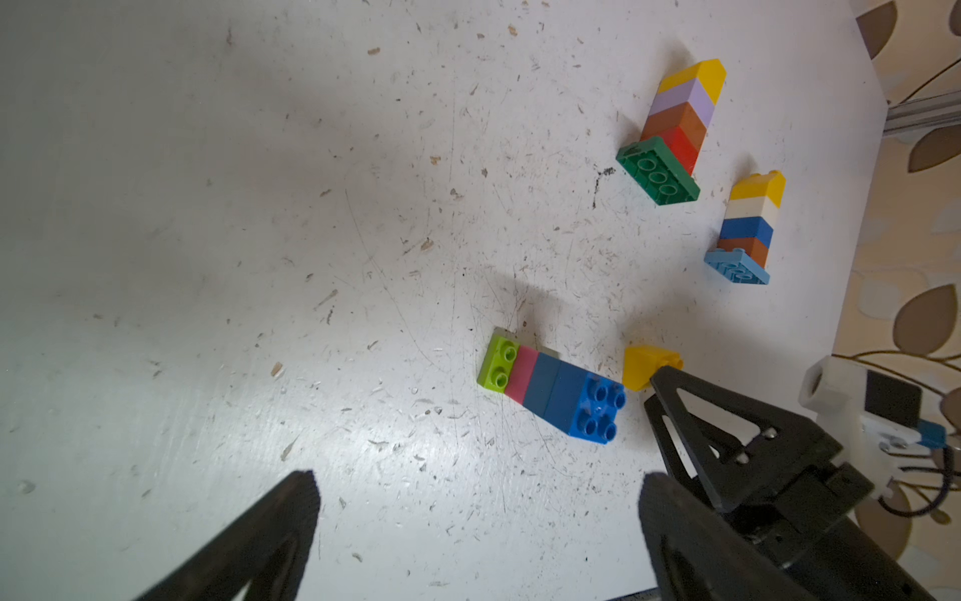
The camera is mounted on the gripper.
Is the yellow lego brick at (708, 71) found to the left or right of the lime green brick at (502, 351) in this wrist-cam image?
Right.
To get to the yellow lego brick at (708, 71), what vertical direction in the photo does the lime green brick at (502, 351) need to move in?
Up.
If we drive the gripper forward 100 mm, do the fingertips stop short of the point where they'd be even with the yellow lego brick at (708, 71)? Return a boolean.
True
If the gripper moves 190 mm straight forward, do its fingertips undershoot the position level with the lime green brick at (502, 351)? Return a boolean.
False
